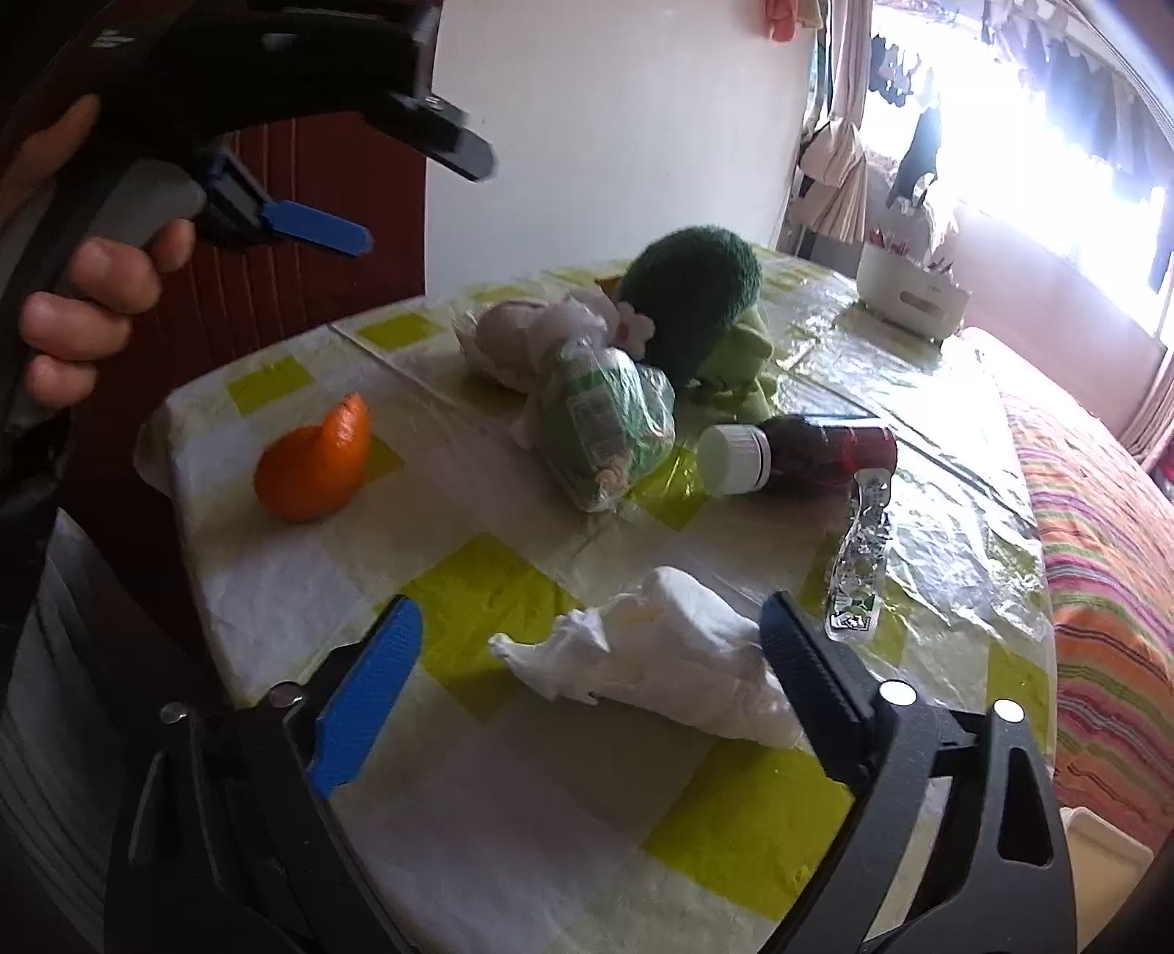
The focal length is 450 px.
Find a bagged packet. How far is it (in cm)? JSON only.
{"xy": [602, 426], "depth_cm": 17.6}
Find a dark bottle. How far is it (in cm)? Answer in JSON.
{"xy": [800, 452], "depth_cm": 19.1}
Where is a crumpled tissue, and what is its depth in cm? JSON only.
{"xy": [661, 661], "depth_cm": 11.4}
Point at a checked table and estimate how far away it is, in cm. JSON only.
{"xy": [734, 830], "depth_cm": 9.6}
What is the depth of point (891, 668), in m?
0.141
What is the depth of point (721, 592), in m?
0.166
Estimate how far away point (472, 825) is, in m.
0.092
